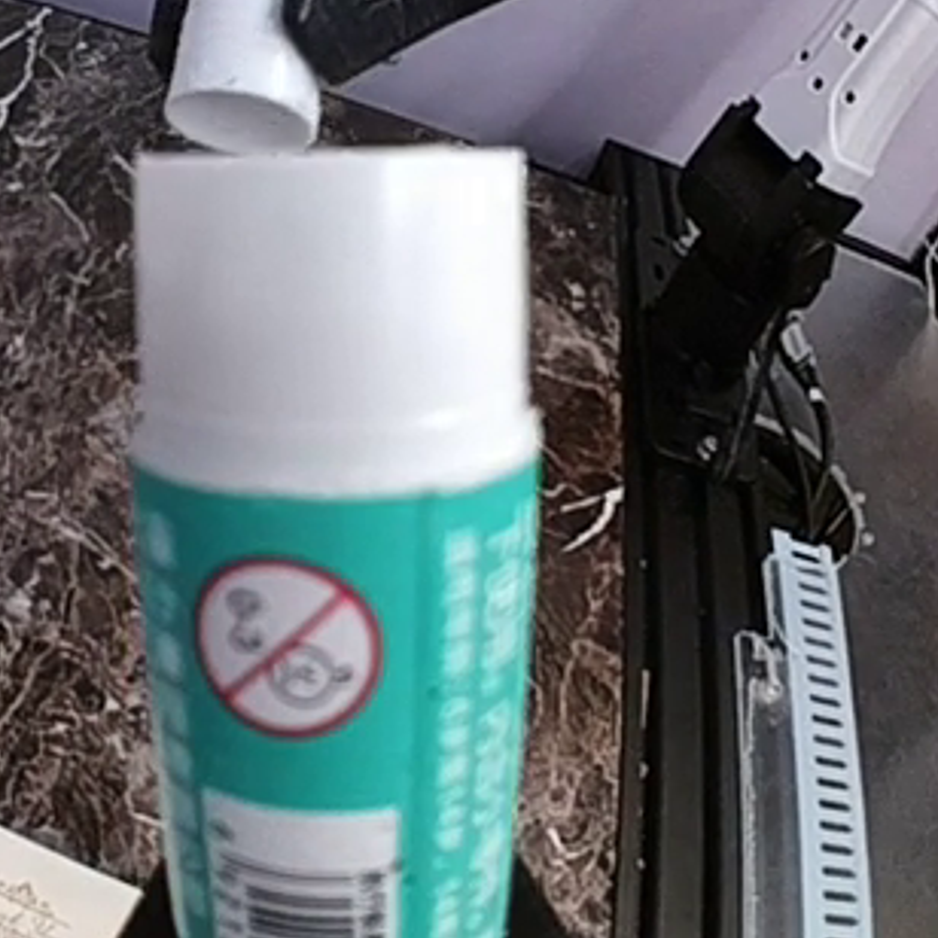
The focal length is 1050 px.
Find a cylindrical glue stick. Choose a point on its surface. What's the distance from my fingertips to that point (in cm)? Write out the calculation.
Where the fingertips would meet: pixel (340, 882), depth ≈ 9.2 cm
Cylindrical glue stick: pixel (336, 421), depth ≈ 5.0 cm
Forward = object depth − fingertip depth = 5.0 − 9.2 = -4.2 cm
Right of the fingertips ≈ -0.1 cm
Down from the fingertips ≈ -5.0 cm
Total distance = √(forward² + right² + down²) = √((-4.2)² + (-0.1)² + (-5.0)²) = 6.5 cm
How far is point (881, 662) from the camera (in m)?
0.452
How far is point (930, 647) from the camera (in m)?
0.466
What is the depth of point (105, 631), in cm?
37.3
